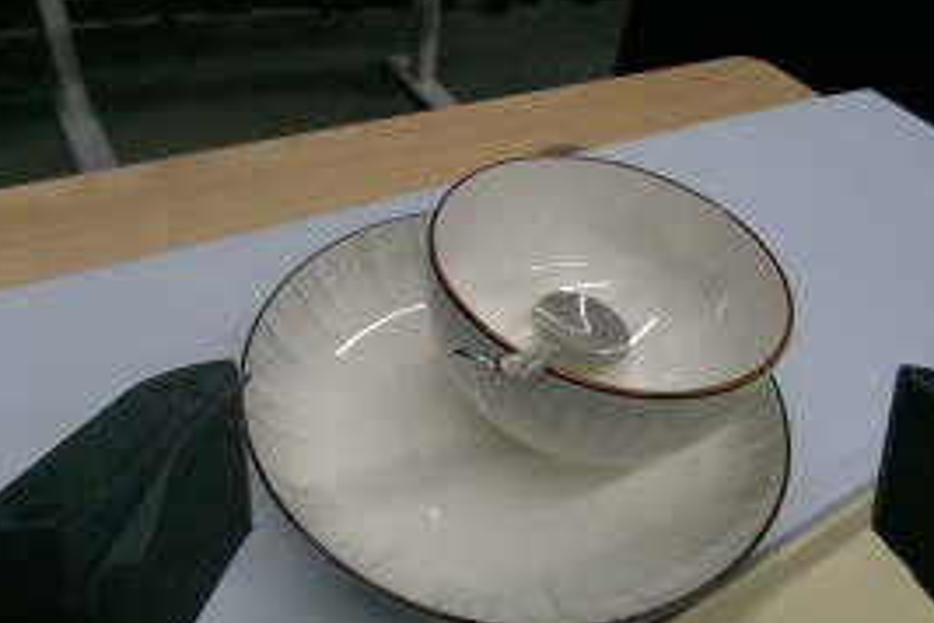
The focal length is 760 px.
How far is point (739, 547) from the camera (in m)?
0.22
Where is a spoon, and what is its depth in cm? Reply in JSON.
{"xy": [578, 327], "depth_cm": 26.7}
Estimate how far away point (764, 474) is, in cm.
24.3
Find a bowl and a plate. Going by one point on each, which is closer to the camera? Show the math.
Bowl: pixel (575, 225), depth ~ 27.5 cm
Plate: pixel (519, 540), depth ~ 23.8 cm
Compare the depths: 23.8 < 27.5
Closer to the camera: plate
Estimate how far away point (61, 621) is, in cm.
6.1
